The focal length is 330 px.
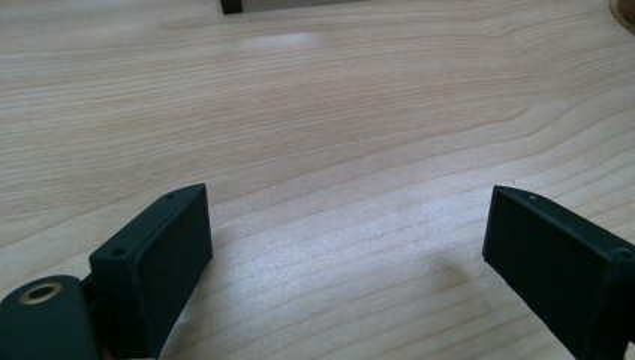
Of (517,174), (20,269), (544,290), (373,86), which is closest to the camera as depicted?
(544,290)

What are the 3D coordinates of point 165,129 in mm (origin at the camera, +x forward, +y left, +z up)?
(127, 60, 20)

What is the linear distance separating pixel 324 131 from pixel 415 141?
37 mm

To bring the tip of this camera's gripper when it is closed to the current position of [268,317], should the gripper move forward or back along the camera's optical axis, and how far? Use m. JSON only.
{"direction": "back", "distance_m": 0.019}

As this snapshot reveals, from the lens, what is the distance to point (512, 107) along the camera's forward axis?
0.143 metres

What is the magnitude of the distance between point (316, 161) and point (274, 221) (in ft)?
0.093

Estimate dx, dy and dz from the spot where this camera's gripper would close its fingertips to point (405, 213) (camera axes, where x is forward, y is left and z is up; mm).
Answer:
(0, -21, -4)

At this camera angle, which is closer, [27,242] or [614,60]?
[27,242]

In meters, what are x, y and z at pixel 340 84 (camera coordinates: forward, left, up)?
(0.144, -0.010, 0.042)

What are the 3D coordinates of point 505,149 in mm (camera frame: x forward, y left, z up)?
(131, -76, 13)

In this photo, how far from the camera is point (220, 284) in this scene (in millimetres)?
99

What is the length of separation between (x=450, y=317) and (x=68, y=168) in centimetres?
13.8

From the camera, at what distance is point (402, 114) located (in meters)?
0.137

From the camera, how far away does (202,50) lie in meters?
0.151

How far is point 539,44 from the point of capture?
16.8 cm

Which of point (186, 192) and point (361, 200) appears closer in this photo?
point (186, 192)

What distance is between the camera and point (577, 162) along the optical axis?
0.129 meters

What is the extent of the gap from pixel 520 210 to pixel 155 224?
3.27 inches

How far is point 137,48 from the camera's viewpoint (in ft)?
0.490

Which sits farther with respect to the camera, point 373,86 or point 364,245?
point 373,86

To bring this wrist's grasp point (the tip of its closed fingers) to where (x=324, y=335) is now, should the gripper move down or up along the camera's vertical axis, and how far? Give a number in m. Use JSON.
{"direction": "down", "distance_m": 0.037}

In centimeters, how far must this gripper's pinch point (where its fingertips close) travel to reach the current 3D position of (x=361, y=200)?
0.6

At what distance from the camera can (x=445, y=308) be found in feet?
0.323

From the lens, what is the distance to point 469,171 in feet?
0.408

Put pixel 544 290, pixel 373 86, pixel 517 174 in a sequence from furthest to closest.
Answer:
pixel 373 86, pixel 517 174, pixel 544 290

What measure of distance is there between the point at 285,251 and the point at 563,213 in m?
0.075

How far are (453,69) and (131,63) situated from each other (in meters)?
0.148
